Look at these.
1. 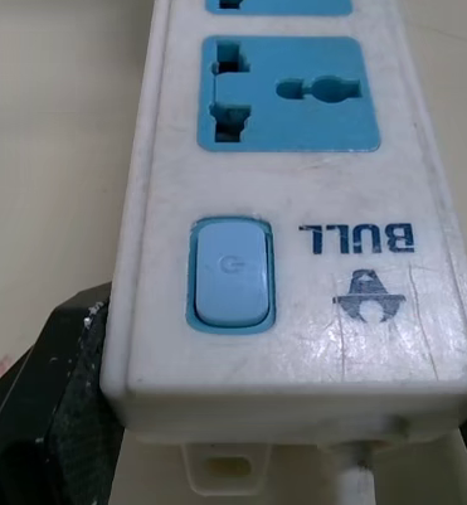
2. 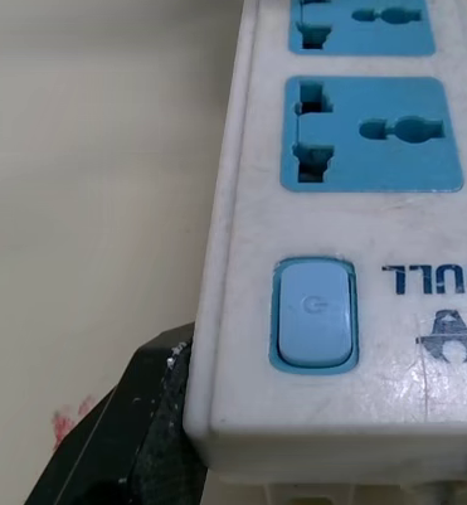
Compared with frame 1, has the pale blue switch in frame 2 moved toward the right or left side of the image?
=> Right.
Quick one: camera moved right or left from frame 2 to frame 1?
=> Right.
